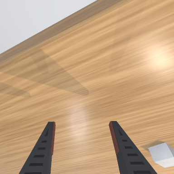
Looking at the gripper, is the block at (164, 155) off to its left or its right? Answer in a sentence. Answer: Horizontally, the block at (164, 155) is offset from the gripper to the right.
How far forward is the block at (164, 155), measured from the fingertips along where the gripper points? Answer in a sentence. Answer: The along-axis distance from the fingertips to the block at (164, 155) works out to 10 mm.
